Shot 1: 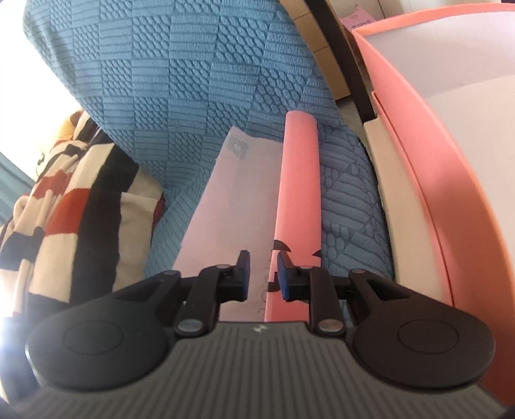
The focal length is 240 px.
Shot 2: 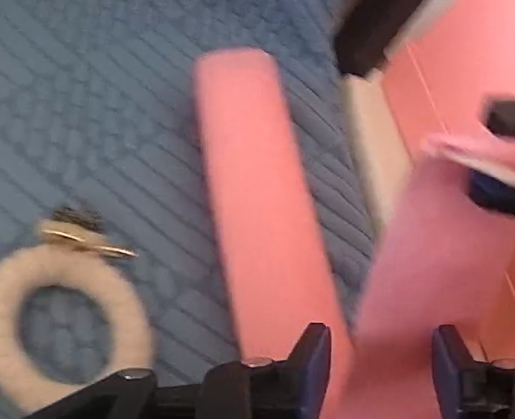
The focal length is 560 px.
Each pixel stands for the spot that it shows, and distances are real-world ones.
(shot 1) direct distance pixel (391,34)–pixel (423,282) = 27.9 centimetres.
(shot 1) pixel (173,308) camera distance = 7.3 centimetres.
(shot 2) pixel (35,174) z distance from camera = 21.4 centimetres.
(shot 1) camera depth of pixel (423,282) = 16.9 centimetres.
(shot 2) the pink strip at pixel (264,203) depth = 22.9 centimetres.
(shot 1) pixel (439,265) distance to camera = 16.0 centimetres.
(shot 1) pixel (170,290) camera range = 7.5 centimetres.
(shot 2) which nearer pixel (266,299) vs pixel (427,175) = Pixel (427,175).
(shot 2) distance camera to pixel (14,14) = 24.9 centimetres.
